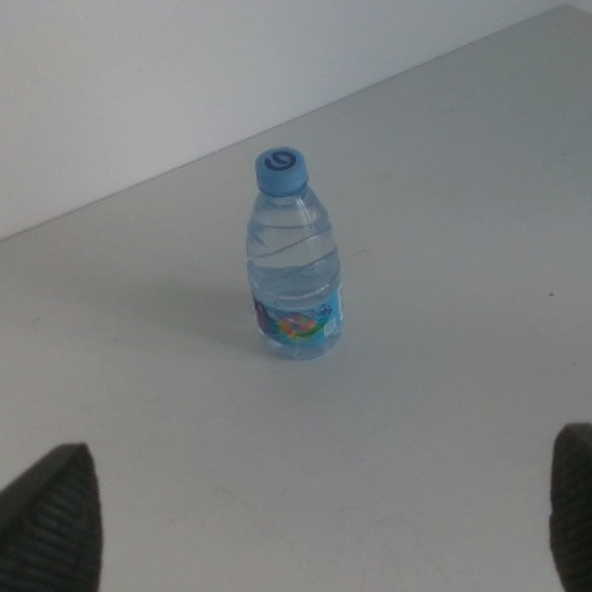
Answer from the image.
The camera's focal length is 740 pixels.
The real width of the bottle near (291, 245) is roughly 6.0 cm.
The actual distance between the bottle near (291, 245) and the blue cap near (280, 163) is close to 5.5 cm.
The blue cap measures 2.9 cm across.
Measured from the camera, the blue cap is 44.6 cm away.
